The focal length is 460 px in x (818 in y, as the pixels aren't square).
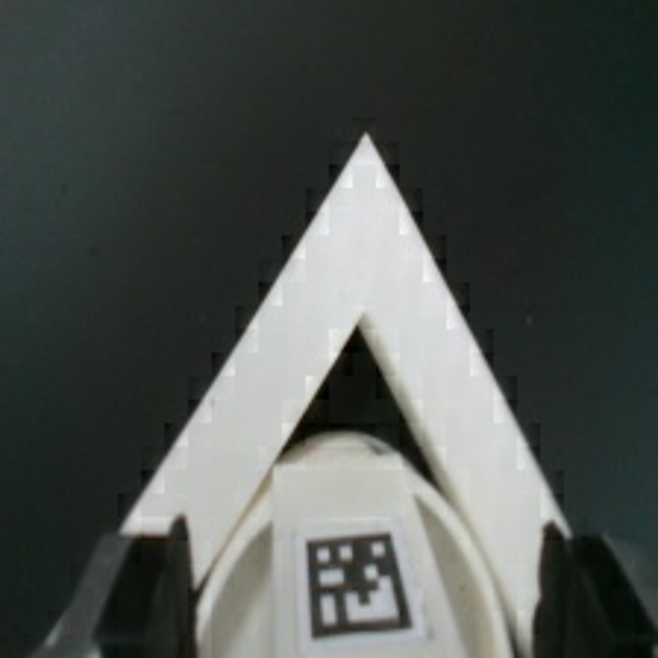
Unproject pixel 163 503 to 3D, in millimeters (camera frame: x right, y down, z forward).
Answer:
(-45, 27, 123)

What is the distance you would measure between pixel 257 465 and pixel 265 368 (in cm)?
1.5

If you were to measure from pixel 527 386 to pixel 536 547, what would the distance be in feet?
0.135

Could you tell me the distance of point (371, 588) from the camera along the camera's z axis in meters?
0.096

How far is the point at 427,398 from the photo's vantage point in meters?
0.132

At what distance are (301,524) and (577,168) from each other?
126 millimetres

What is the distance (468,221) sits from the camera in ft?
0.538

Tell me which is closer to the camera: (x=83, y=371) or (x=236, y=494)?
(x=236, y=494)

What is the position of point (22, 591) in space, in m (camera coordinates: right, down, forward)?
(-0.100, 0.048, 0.148)

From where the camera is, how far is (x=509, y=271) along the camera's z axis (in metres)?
0.166

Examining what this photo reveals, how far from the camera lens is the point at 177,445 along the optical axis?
0.406ft

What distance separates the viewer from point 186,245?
153 mm

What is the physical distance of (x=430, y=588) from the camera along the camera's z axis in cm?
9.6

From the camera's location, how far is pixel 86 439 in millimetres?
150

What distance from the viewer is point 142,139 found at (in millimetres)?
151

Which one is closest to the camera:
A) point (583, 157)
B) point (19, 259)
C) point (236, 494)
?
point (236, 494)

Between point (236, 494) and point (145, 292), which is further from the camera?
point (145, 292)

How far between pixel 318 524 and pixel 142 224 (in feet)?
0.280

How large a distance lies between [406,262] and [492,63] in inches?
2.52

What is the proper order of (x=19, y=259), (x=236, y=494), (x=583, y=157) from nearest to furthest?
(x=236, y=494)
(x=19, y=259)
(x=583, y=157)

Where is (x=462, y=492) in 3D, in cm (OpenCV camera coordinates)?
(3.7, 2.7, 13.3)

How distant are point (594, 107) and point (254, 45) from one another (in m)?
0.122

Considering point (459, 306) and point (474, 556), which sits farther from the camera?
point (459, 306)
